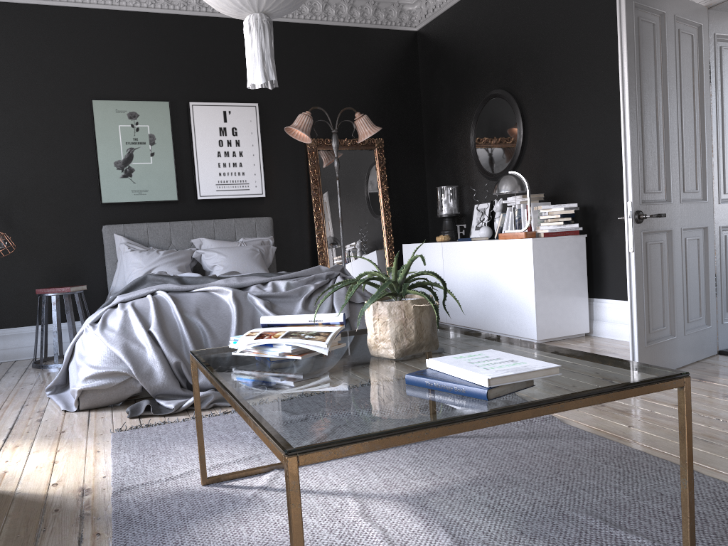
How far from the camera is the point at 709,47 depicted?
4.30m

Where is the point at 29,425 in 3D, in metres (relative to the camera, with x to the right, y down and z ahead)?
(-2.00, 0.83, 3.76)

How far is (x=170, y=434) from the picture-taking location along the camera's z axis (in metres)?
3.35

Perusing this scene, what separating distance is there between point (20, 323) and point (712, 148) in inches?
249

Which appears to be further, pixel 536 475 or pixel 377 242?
pixel 377 242

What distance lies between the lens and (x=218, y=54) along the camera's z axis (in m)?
6.98

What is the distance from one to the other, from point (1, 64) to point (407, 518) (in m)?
6.22

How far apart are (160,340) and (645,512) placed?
301 cm

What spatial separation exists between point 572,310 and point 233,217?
382 centimetres

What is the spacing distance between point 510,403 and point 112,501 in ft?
5.84

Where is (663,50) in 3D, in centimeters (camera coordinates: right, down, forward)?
(185, -145, 390)

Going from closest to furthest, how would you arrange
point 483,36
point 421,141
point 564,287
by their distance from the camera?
1. point 564,287
2. point 483,36
3. point 421,141

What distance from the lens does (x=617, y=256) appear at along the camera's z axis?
5.18 metres

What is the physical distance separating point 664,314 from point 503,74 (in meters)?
3.36

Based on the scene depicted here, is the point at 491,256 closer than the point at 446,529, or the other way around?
the point at 446,529

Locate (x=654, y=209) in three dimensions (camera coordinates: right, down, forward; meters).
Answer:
(1.77, -0.46, 3.84)

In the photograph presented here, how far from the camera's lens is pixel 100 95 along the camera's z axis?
6536mm

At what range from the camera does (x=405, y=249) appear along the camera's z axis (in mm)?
7284

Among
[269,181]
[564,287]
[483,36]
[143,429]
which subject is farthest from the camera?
[269,181]

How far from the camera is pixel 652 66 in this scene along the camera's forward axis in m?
3.84

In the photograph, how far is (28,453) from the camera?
3201 mm

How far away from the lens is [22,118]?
6271 mm

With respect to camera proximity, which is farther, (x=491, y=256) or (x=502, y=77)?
(x=502, y=77)
